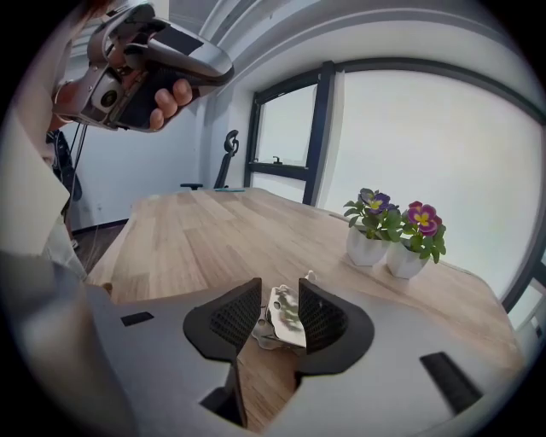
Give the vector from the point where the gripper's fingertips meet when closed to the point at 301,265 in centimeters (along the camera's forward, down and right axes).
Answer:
(12.0, 3.6, 5.2)

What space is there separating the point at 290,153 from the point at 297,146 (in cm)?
9.0

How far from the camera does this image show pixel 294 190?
1074 millimetres

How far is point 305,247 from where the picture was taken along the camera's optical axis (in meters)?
0.284

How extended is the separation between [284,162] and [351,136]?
606 millimetres

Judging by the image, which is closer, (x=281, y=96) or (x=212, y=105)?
(x=281, y=96)

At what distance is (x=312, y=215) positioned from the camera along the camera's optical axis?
19.52 inches

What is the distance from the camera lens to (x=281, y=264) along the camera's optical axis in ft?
0.733

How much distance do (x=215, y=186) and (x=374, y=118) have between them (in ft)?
4.000

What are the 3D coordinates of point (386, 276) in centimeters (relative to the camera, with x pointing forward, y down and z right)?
(20.0, 12.1, 22.0)

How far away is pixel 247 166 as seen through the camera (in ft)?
4.819

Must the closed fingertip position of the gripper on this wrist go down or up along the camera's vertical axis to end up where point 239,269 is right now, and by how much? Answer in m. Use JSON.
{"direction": "down", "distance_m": 0.033}

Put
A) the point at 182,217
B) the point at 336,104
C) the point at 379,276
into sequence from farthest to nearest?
the point at 336,104 → the point at 182,217 → the point at 379,276

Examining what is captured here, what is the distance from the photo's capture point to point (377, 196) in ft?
0.656

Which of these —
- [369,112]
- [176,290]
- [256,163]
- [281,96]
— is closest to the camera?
[176,290]

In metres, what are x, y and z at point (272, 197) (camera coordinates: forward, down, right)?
(0.697, -0.106, -0.025)

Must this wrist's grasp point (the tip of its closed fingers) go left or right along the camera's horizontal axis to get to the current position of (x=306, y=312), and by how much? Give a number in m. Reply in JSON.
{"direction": "right", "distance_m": 0.029}

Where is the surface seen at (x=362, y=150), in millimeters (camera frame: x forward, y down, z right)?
(686, -426, 545)

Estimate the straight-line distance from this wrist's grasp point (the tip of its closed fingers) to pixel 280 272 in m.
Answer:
0.105

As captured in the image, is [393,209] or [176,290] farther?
[393,209]

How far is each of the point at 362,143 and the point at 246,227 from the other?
867mm

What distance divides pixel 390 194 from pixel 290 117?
3.272ft

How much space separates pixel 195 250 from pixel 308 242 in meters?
0.247

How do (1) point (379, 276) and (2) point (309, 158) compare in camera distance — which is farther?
(2) point (309, 158)

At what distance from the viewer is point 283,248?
0.881 feet

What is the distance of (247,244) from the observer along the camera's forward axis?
26.8cm

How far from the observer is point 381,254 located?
20.9 centimetres
